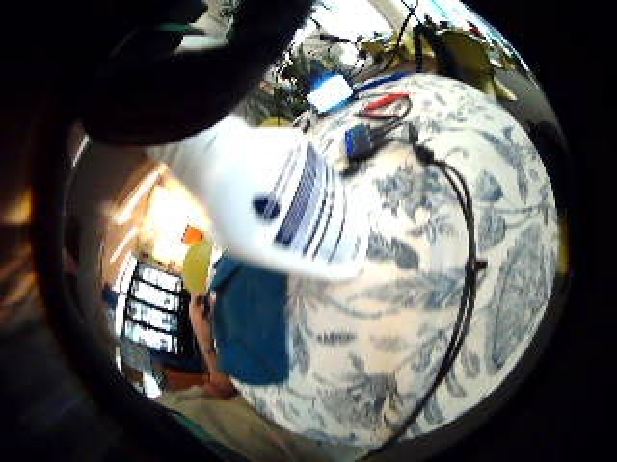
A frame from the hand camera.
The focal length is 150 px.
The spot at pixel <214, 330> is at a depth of twenty-one centimetres.
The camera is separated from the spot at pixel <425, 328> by eight centimetres.
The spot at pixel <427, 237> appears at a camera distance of eleven centimetres.
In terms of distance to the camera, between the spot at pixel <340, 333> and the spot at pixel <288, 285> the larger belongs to the spot at pixel <288, 285>.
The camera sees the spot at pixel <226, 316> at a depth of twenty-one centimetres.
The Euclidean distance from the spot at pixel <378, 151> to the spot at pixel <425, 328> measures twenty-two centimetres.
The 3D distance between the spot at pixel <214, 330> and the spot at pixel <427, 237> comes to thirty-eight centimetres.
